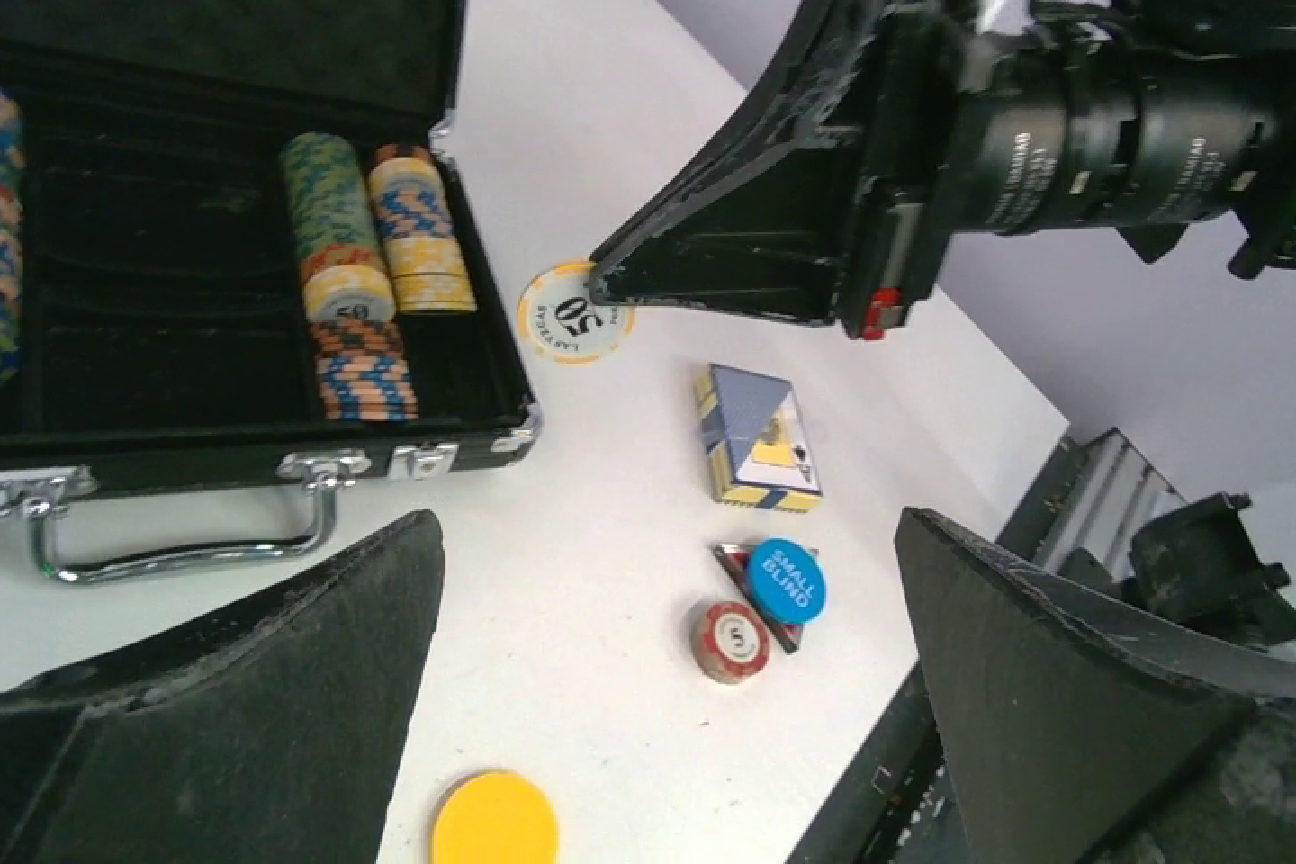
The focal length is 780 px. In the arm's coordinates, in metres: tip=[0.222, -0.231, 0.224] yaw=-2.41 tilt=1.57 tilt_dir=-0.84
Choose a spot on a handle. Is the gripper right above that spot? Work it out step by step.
Handle: pixel (182, 549)
Going straight down, the gripper lands at: (420, 797)
Error right in the picture ≈ -0.110 m
Error up in the picture ≈ 0.076 m
Picture right, in the arm's axes = (cos(yaw), sin(yaw)) = (cos(-2.41), sin(-2.41)) = (-0.744, -0.668)
Picture up, in the arm's axes = (-sin(yaw), cos(yaw)) = (0.668, -0.744)
Move = error right * picture right + error up * picture up = -0.110 * (-0.744, -0.668) + 0.076 * (0.668, -0.744) = (0.133, 0.017) m
New position = tip + move = (0.222, -0.231) + (0.133, 0.017) = (0.355, -0.214) m
Length of the move = sqrt(0.133^2 + 0.017^2) = 0.134 m
Lined up (within 0.02 m)? 0.134 >= 0.02, so no
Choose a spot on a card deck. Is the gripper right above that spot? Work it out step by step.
Card deck: pixel (758, 438)
Going straight down, the gripper lands at: (420, 797)
Error right in the picture ≈ 0.155 m
Error up in the picture ≈ 0.218 m
Picture right, in the arm's axes = (cos(yaw), sin(yaw)) = (cos(-2.41), sin(-2.41)) = (-0.744, -0.668)
Picture up, in the arm's axes = (-sin(yaw), cos(yaw)) = (0.668, -0.744)
Move = error right * picture right + error up * picture up = 0.155 * (-0.744, -0.668) + 0.218 * (0.668, -0.744) = (0.030, -0.266) m
New position = tip + move = (0.222, -0.231) + (0.030, -0.266) = (0.252, -0.497) m
Length of the move = sqrt(0.030^2 + (-0.266)^2) = 0.268 m
Lined up (within 0.02 m)? 0.268 >= 0.02, so no
